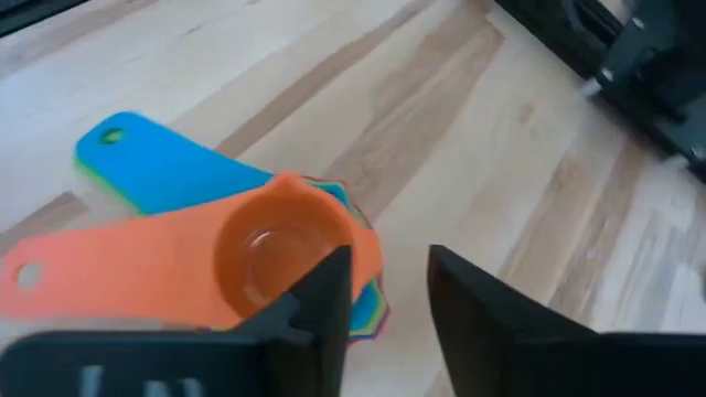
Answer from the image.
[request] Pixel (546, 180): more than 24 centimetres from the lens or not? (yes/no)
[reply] yes
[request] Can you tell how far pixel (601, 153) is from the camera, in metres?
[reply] 0.336 metres
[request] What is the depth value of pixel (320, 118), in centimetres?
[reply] 26.0 centimetres
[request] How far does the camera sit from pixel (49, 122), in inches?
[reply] 8.1 inches
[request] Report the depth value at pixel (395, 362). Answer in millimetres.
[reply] 208 millimetres
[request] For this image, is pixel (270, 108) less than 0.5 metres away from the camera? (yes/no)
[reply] yes
